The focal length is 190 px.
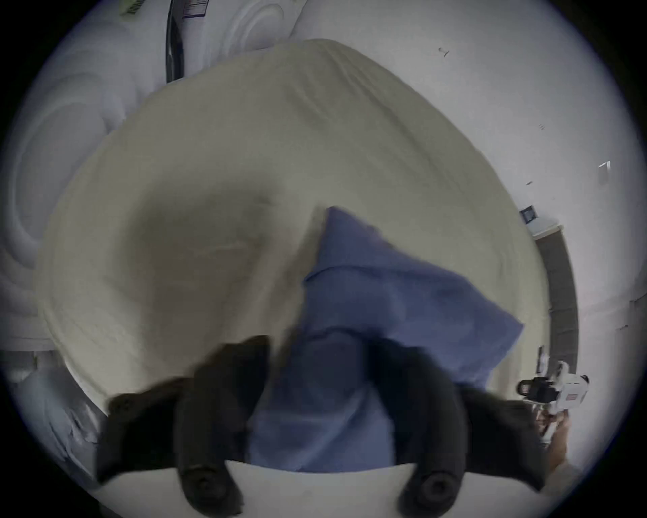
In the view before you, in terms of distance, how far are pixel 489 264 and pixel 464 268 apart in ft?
0.395

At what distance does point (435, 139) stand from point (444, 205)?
0.229m

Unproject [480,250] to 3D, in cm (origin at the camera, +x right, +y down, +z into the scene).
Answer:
(28.3, -1.7, 27.0)

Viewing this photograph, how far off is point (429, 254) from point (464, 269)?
8.8 cm

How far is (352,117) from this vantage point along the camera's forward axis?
0.234 m

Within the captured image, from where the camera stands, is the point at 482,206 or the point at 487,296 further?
the point at 482,206

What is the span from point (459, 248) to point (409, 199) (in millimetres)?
112

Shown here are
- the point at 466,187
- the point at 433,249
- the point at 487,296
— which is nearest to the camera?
the point at 433,249

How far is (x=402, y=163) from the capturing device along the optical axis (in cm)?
23.5

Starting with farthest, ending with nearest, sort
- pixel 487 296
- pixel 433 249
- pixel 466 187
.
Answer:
pixel 466 187
pixel 487 296
pixel 433 249

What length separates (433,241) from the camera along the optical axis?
21.3cm

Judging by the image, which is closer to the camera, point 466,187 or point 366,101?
point 366,101

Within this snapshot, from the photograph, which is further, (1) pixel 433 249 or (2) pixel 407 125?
(2) pixel 407 125

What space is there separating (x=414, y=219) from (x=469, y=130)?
1024mm

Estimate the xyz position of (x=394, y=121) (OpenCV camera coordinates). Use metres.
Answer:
(0.130, -0.255, 0.276)

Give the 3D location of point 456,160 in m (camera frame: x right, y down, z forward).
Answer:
(0.335, -0.252, 0.363)

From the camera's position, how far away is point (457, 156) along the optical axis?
37.9 centimetres

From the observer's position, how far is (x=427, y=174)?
10.03 inches

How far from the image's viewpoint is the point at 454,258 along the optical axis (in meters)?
0.225

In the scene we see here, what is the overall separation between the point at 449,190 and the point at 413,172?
9.8 centimetres

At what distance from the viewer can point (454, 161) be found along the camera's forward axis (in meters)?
0.349

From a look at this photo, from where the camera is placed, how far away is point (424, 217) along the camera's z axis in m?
0.218

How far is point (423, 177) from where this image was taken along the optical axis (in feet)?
0.810
